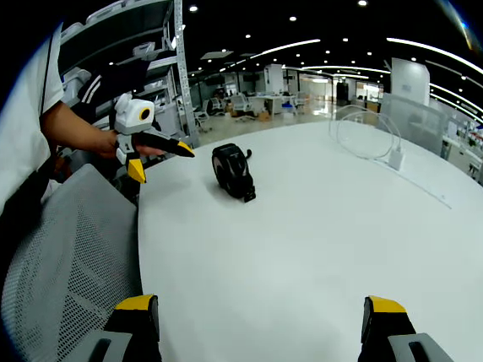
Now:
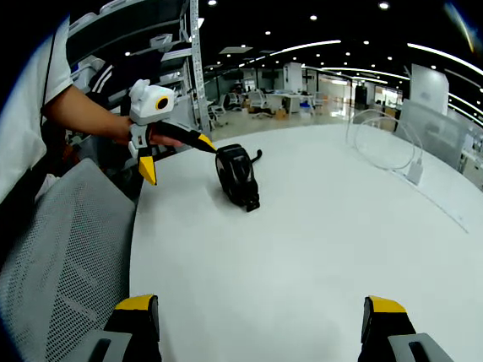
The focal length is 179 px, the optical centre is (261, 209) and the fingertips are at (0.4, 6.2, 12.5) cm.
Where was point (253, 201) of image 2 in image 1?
[250, 192]
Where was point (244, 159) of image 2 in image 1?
[239, 156]
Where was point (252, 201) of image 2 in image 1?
[249, 192]
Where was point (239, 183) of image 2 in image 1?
[236, 177]
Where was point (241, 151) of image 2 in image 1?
[236, 149]
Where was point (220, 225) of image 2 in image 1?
[219, 220]
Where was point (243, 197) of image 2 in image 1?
[240, 189]
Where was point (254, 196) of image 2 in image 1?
[250, 189]
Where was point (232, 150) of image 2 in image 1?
[228, 149]
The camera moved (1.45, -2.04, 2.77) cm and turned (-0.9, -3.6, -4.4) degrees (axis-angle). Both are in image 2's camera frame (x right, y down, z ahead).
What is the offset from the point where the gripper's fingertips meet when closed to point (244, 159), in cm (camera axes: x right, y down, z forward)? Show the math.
Same point in image 1: (239, 156)
Lens distortion: too large to triangulate
Estimated depth: about 25.7 cm
Right of the camera = (x - centre x) * depth / focal length = (244 - 261) * 25.7 / 179 = -2.4 cm
Down from the camera = (y - centre y) * depth / focal length = (159 - 209) * 25.7 / 179 = -7.2 cm
From the fingertips = (right, down, depth) - fingertips = (-2.4, -7.2, 25.7) - (0.4, 6.2, 12.5) = (-2.8, -13.4, 13.2) cm
Between the fingers? no
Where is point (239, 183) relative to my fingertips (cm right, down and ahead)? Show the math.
Same point in image 1: (236, 177)
Lens distortion: small
Corrected for the turn = (236, 177) rotated by (0.9, 3.6, 4.4) degrees = (250, 173)
Disparity in x = 250 - 239 = 11 px
Pixels from centre = 250 - 261 = -11 px
Depth = (focal length * move right - pixels from centre * move ahead) / disparity = (179 * 1.45 - (-11) * 2.77) / 11 = (259.55 - (-30.47)) / 11 = 290.02 / 11 = 26.4 cm
Right of the camera = (x - centre x) * depth / focal length = (239 - 261) * 26.4 / 179 = -3.2 cm
Down from the camera = (y - centre y) * depth / focal length = (183 - 209) * 26.4 / 179 = -3.8 cm
From the fingertips = (right, down, depth) - fingertips = (-3.2, -3.8, 26.4) - (0.4, 6.2, 12.5) = (-3.6, -10.0, 13.9) cm
Between the fingers? no
